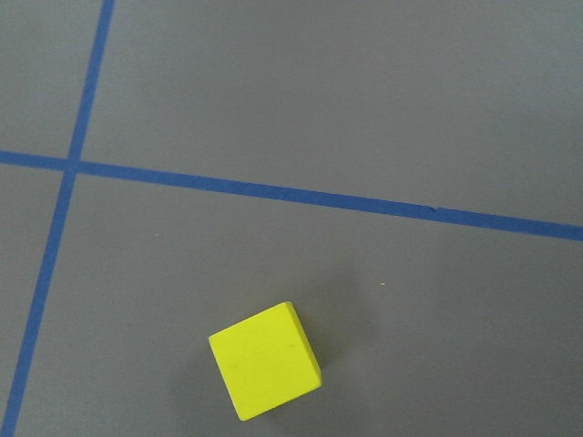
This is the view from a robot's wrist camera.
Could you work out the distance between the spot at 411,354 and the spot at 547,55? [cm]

I get 23.0 centimetres.

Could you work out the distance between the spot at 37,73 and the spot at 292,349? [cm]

I get 27.4 centimetres.

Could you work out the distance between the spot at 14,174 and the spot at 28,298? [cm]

I get 8.8 centimetres.

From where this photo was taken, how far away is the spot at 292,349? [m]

The camera is 0.217 metres from the spot at 292,349.

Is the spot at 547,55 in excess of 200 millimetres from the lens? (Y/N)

Y.

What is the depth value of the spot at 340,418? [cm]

About 25.6 centimetres from the camera.

